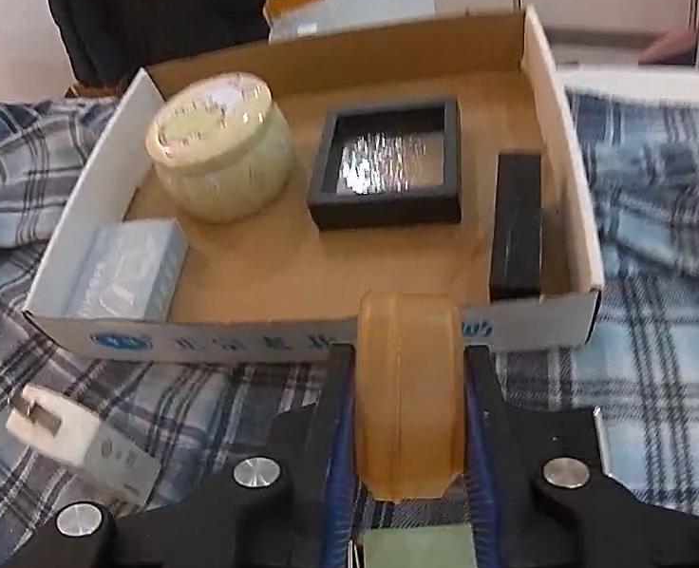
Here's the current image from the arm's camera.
(1) Can you tell how much farther the camera is from pixel (92, 10) than from pixel (141, 466) in cm?
Solution: About 108.6 centimeters
(2) Which one is more distant from the lens: pixel (290, 242) or pixel (596, 48)?
Solution: Pixel (596, 48)
(3) Out of pixel (621, 282) and pixel (81, 181), which one is the farther away?
Solution: Pixel (81, 181)
(4) Give me the range from the camera to pixel (574, 395). (in cm)
Solution: About 20.2 centimeters
(5) Distance of pixel (596, 48) relative to pixel (621, 282) in cm?
Solution: About 156.3 centimeters
(6) So how far is pixel (92, 10) from pixel (290, 242) in cm?
Solution: About 138.1 centimeters
